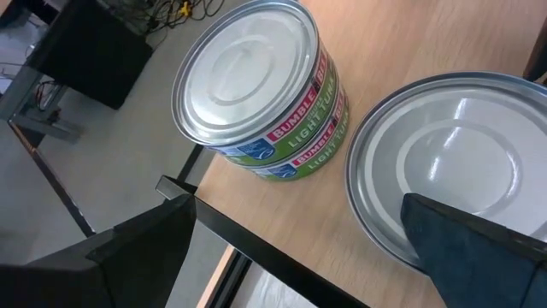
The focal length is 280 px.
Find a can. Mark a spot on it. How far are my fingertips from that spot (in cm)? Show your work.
Where the fingertips would meet: at (301, 205), depth ≈ 11.0 cm
Can: at (255, 86), depth ≈ 12.1 cm
Ahead = object depth − fingertip depth = 12.1 − 11.0 = 1.1 cm
Right of the fingertips ≈ -1.9 cm
Down from the fingertips ≈ -5.0 cm
Total distance = √(ahead² + right² + down²) = √(1.1² + (-1.9)² + (-5.0)²) = 5.5 cm
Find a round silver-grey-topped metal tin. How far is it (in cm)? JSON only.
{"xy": [449, 144], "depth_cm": 10.7}
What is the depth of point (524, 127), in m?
0.100
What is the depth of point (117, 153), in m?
2.031
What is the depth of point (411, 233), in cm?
10.1
